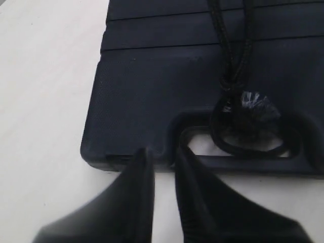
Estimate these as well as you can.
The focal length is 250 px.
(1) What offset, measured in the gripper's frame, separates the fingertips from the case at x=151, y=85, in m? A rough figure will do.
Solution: left 0.01 metres, up 0.01 metres, forward 0.11 metres
